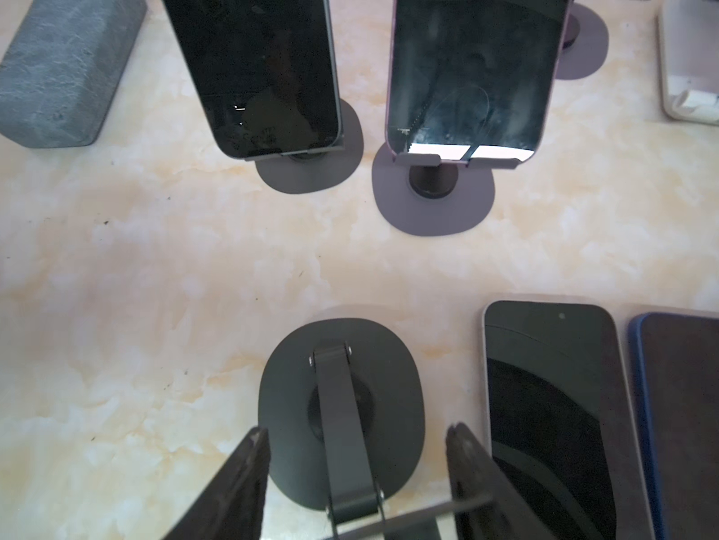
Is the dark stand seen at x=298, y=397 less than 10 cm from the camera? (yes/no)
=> No
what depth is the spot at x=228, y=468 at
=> 7.2 cm
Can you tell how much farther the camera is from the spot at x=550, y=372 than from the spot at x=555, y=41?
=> 3.6 cm
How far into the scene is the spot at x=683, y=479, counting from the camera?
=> 14.6 cm
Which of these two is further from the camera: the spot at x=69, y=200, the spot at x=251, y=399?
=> The spot at x=69, y=200
